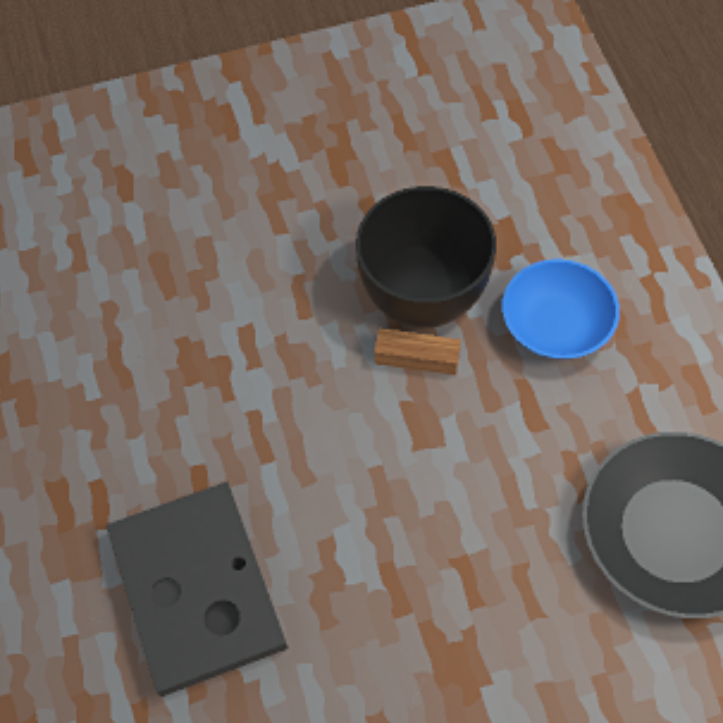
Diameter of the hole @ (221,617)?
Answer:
0.027 m
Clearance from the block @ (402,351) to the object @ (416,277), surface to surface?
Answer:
0.007 m
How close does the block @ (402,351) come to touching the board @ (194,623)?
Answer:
0.157 m
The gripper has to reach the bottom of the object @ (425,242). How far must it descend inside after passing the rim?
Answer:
0.060 m
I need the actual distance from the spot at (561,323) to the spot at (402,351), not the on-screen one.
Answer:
0.137 m
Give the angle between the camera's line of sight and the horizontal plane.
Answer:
60 degrees
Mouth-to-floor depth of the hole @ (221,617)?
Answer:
0.011 m
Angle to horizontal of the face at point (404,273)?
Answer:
0 degrees
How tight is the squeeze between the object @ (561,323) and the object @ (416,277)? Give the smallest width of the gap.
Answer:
0.016 m
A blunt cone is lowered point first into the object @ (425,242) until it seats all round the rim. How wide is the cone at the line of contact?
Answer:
0.105 m
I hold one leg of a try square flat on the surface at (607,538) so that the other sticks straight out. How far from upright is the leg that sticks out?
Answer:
33 degrees
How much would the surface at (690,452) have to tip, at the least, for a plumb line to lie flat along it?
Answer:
56 degrees
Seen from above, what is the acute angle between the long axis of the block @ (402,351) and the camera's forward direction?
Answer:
78 degrees
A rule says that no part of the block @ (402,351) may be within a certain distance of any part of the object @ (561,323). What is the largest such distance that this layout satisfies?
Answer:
0.038 m
